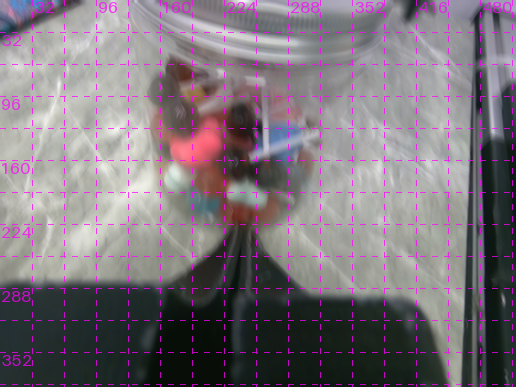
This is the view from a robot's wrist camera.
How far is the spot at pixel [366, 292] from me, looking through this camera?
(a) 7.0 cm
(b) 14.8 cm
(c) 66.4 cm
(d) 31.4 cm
b
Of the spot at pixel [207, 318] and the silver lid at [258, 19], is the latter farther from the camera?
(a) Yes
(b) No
a
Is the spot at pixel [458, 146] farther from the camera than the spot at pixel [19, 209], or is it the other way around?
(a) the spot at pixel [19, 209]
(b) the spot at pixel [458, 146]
b
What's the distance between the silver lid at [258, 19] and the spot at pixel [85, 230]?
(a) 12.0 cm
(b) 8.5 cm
a
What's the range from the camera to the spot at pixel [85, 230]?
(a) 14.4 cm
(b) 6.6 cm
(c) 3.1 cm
a
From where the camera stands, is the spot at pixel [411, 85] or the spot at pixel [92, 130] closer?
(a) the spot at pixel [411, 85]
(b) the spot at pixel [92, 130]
b
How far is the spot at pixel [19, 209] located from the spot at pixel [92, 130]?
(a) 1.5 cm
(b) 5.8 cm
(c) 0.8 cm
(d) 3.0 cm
b
